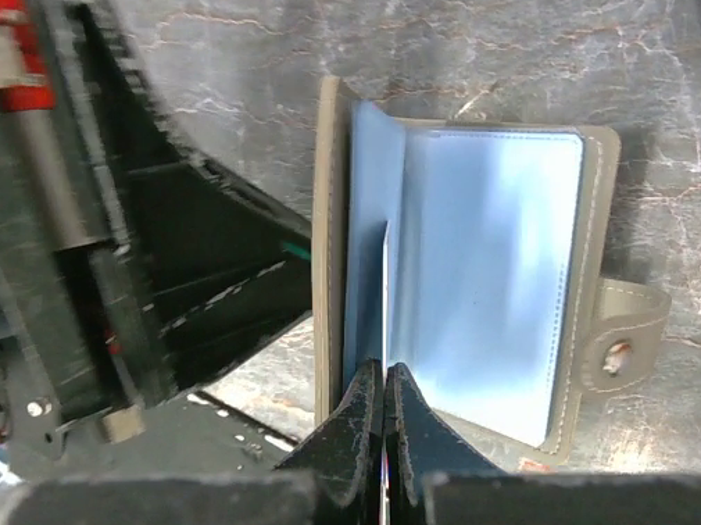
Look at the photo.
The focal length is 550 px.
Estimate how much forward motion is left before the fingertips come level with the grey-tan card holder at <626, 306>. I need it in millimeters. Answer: Still 17 mm.
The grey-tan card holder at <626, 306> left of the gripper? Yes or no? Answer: No
